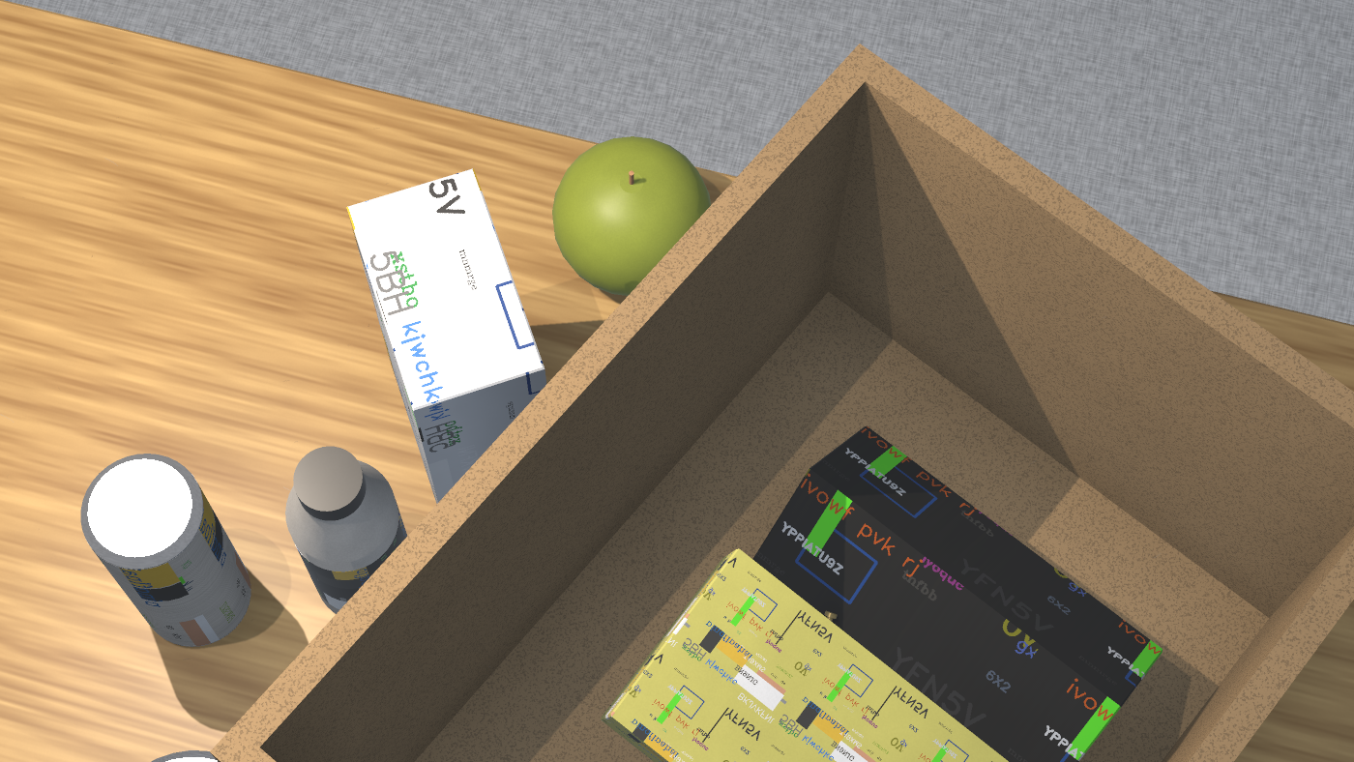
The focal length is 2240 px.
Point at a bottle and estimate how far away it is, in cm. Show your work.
Location: (341, 521)
Edge pixels: (296, 545), (395, 498)
Span in pixels = √((395 - 296)² + (545 - 498)²) = 110 px
Physical span ≈ 4.8 cm
Depth = focal length × physical span / span in pixels = 2240 × 4.8 / 110 = 97.7 cm
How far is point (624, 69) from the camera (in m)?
2.017
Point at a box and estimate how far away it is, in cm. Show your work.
Location: (955, 603)
Edge pixels: (797, 487), (1109, 723)
Span in pixels = √((1109 - 797)² + (723 - 487)²) = 391 px
Physical span ≈ 17.4 cm
Depth = focal length × physical span / span in pixels = 2240 × 17.4 / 391 = 99.7 cm
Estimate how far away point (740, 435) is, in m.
1.125
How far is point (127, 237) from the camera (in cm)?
116.6
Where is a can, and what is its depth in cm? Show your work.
Location: (166, 548)
Edge pixels: (116, 581), (217, 520)
Span in pixels = √((217 - 116)² + (581 - 520)²) = 118 px
Physical span ≈ 5.1 cm
Depth = focal length × physical span / span in pixels = 2240 × 5.1 / 118 = 96.8 cm
